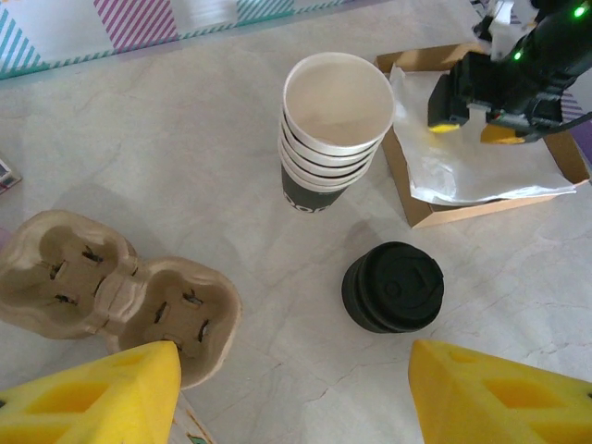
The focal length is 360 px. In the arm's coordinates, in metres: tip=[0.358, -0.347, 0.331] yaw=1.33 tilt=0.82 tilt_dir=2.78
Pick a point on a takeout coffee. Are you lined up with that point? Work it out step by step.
Takeout coffee: at (393, 287)
Going straight down, the gripper lands at: (252, 360)
Gap right in the picture ≈ 0.127 m
Gap up in the picture ≈ 0.064 m
Picture right, in the arm's axes = (cos(yaw), sin(yaw)) = (cos(1.33), sin(1.33)) = (0.238, 0.971)
Picture up, in the arm's axes = (-sin(yaw), cos(yaw)) = (-0.971, 0.238)
Move = gap right × picture right + gap up × picture up = 0.127 × (0.238, 0.971) + 0.064 × (-0.971, 0.238) = (-0.032, 0.139) m
New position = tip + move = (0.358, -0.347) + (-0.032, 0.139) = (0.326, -0.208) m
Length of the move = √((-0.032)² + 0.139²) = 0.143 m
Lined up (within 0.02 m)? 0.143 ≥ 0.02, so no
